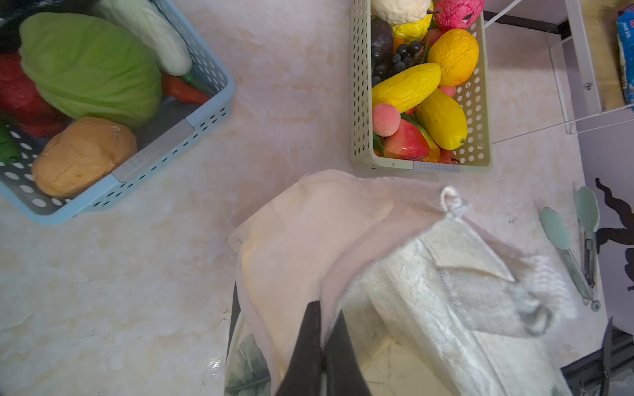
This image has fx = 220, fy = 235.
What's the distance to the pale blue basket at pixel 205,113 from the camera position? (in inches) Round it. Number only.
9
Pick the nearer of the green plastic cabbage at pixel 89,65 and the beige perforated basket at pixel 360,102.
green plastic cabbage
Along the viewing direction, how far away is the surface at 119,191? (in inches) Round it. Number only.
10
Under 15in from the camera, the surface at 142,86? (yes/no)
yes
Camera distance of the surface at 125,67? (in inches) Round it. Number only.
8
